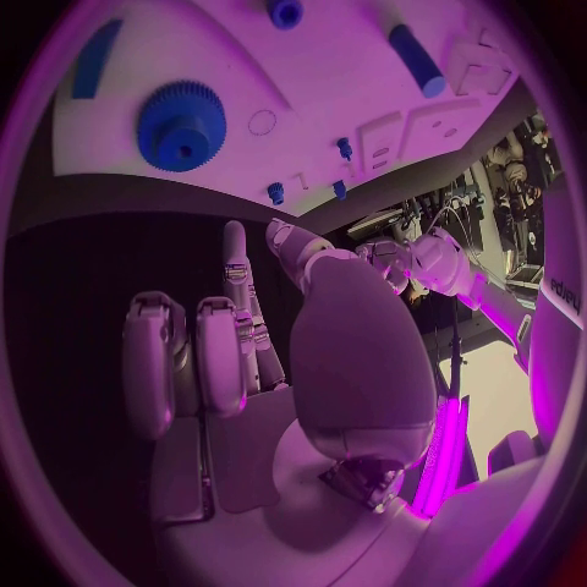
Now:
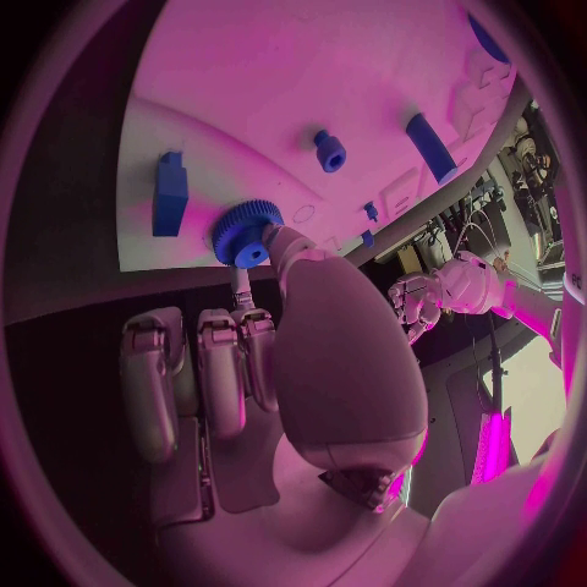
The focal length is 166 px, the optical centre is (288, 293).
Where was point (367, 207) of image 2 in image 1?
[341, 142]
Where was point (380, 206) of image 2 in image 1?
[357, 150]
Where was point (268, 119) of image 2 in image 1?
out of view
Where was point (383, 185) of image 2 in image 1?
[361, 119]
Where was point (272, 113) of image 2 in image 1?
out of view
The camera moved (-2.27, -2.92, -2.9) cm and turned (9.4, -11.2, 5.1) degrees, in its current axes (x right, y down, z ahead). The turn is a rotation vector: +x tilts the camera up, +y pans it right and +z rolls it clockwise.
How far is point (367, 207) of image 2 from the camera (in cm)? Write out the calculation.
In image 1: (341, 142)
Lens distortion: too large to triangulate
Estimated depth ≈ 19.2 cm
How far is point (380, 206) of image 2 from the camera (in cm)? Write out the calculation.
In image 1: (357, 150)
Lens distortion: too large to triangulate
Estimated depth ≈ 21.4 cm
